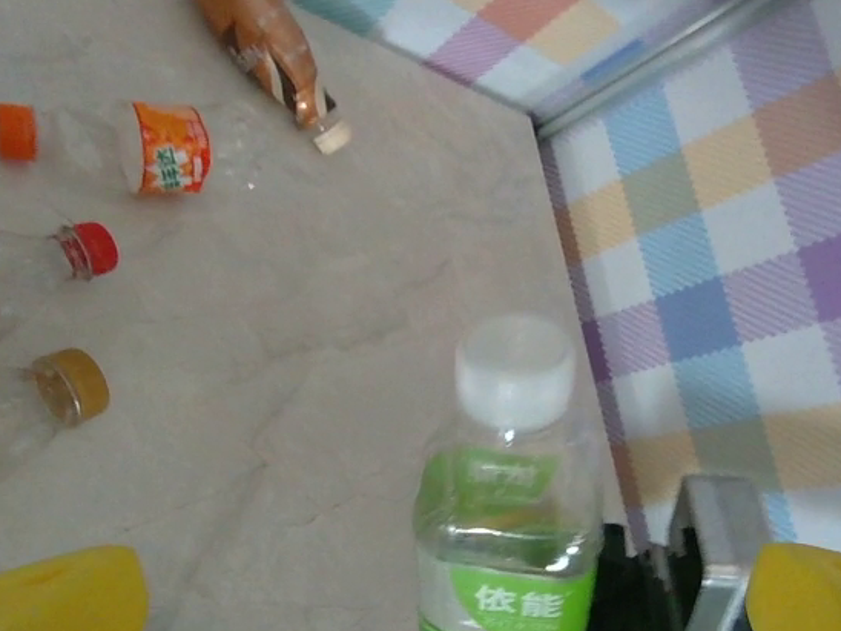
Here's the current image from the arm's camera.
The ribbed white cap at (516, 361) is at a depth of 15.5 cm.
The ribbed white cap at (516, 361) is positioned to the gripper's right.
